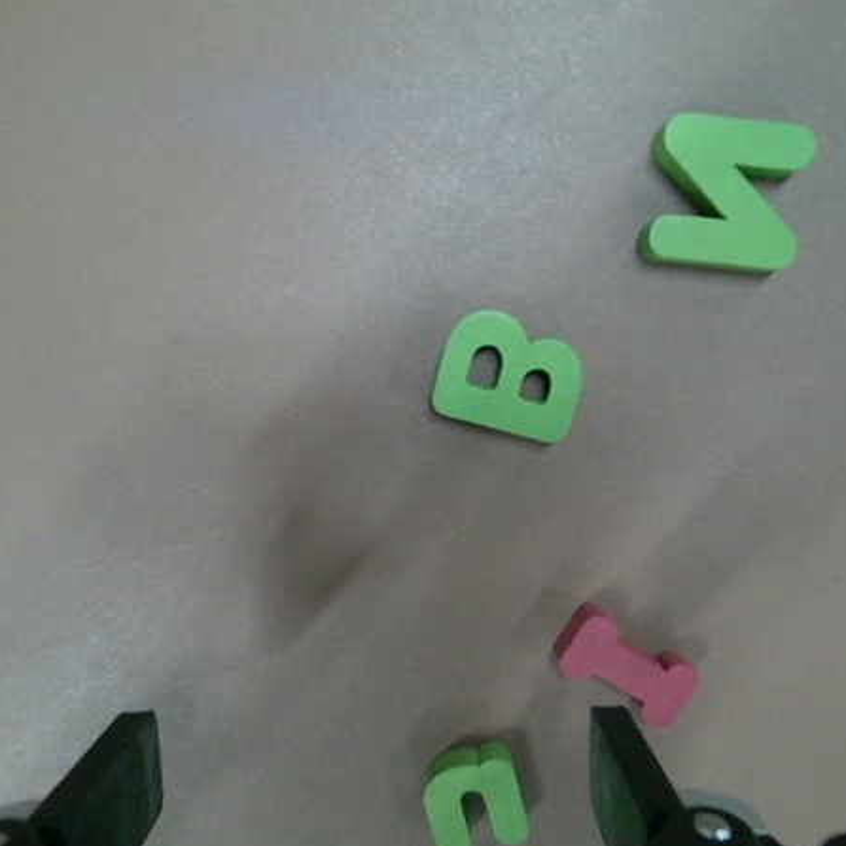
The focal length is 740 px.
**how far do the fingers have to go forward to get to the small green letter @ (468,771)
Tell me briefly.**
Approximately 9 mm.

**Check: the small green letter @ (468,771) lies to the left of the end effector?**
no

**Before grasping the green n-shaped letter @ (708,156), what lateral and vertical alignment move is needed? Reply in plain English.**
70 mm to the right and 123 mm up, then it's aligned.

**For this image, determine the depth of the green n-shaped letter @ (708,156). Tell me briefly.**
Estimated at 152 mm.

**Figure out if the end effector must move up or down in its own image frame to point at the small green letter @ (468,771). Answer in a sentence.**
Shift down, then it points at the small green letter @ (468,771).

